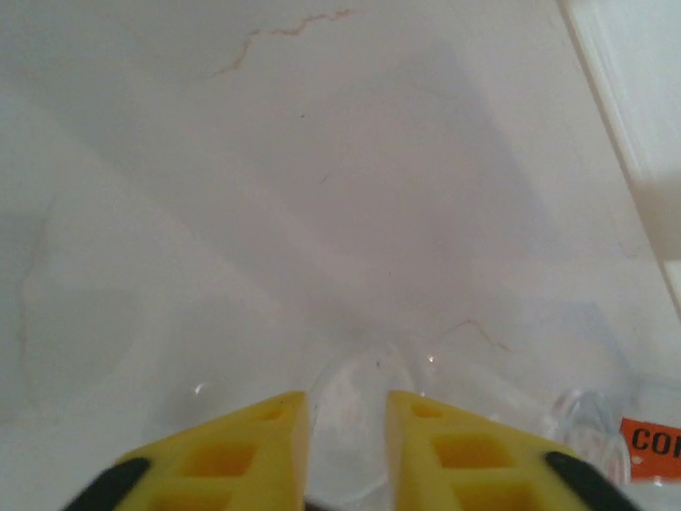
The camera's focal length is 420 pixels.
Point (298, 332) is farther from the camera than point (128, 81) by 51 mm.
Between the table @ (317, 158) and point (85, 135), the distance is 103 mm.
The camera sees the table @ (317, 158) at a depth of 215 mm.
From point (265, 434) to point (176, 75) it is 153 mm.
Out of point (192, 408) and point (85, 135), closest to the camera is point (85, 135).
